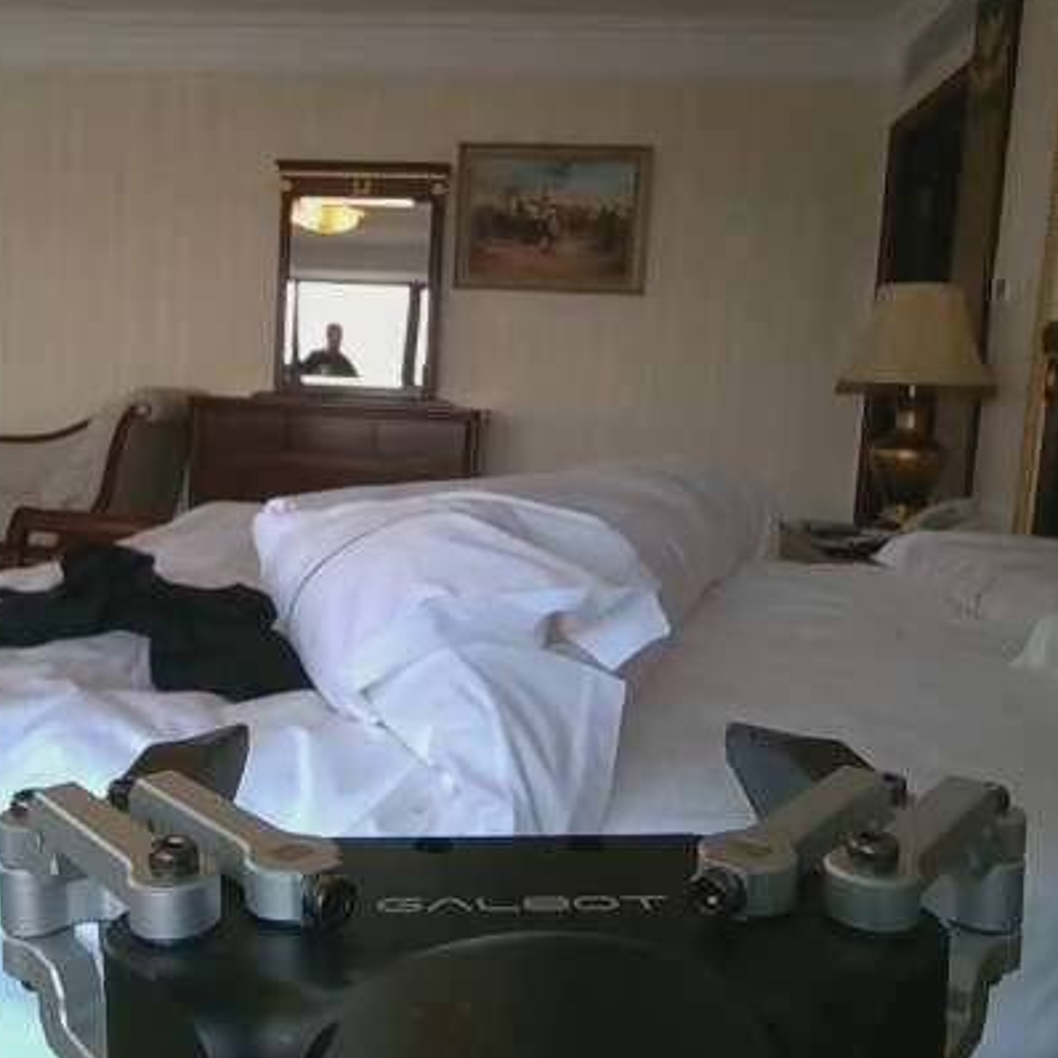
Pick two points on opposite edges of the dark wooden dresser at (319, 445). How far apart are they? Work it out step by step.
Physical size ≈ 112.9 cm
Edge pixels: (193, 450), (480, 439)
Apparent size = √((480 - 193)² + (450 - 439)²) = 287 px
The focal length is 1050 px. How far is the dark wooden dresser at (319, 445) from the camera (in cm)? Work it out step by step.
Depth = focal length · physical size / apparent size = 1050 · 112.9 / 287 = 413.0 cm
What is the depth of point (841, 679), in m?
1.420
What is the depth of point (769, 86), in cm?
419.0
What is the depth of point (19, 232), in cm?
458.7
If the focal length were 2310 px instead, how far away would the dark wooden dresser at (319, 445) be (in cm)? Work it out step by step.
Depth = focal length · physical size / apparent size = 2310 · 112.9 / 287 = 908.7 cm
